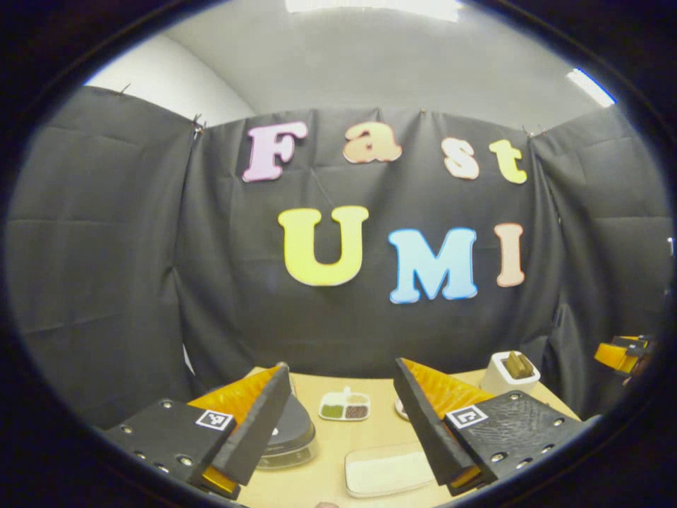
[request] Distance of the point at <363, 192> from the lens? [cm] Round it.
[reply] 83 centimetres
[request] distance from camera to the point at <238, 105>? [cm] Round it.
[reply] 140 centimetres
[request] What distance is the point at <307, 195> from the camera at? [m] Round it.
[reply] 0.86 metres
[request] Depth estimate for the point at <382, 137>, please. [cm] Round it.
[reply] 82 centimetres
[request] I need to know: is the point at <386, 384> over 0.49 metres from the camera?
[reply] yep
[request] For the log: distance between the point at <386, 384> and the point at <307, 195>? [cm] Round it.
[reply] 93 centimetres
